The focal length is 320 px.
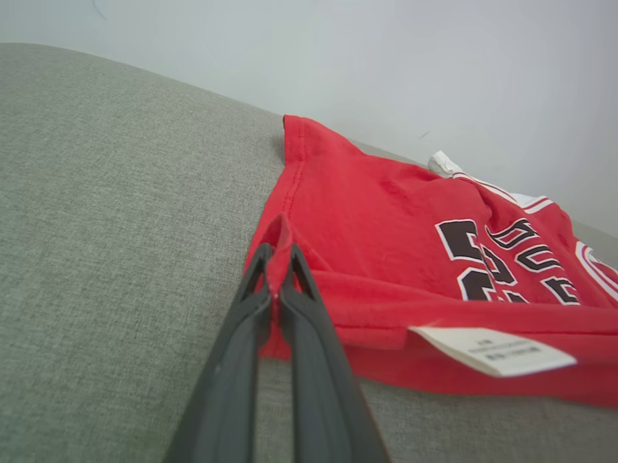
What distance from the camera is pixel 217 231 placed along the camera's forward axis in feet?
0.563

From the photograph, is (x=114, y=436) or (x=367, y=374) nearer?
(x=114, y=436)

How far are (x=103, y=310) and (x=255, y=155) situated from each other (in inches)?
6.39

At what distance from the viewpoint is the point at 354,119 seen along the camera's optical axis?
54.2 cm

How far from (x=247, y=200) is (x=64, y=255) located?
105 millimetres

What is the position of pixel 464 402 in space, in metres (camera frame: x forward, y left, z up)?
(0.163, -0.076, -0.084)

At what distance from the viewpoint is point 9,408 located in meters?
0.090

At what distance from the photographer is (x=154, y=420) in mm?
106

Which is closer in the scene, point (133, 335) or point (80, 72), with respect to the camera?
point (133, 335)

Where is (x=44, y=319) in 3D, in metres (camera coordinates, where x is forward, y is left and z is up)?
(0.109, 0.103, -0.035)

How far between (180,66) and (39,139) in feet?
1.155

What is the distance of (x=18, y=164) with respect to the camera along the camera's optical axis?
151 mm

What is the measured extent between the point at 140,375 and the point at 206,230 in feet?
0.261

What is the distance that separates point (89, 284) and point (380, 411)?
139mm

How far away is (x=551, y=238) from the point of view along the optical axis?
0.982 ft

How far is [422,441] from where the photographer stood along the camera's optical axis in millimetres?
142

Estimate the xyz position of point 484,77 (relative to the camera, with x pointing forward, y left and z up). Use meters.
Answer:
(0.516, -0.277, 0.245)

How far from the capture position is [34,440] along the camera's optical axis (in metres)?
0.088

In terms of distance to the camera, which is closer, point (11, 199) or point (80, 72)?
point (11, 199)

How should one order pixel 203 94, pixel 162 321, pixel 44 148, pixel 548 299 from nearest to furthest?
pixel 162 321 → pixel 44 148 → pixel 548 299 → pixel 203 94

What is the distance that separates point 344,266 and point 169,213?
102 mm

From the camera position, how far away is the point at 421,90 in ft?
1.710

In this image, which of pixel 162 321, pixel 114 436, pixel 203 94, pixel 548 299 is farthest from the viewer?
pixel 203 94
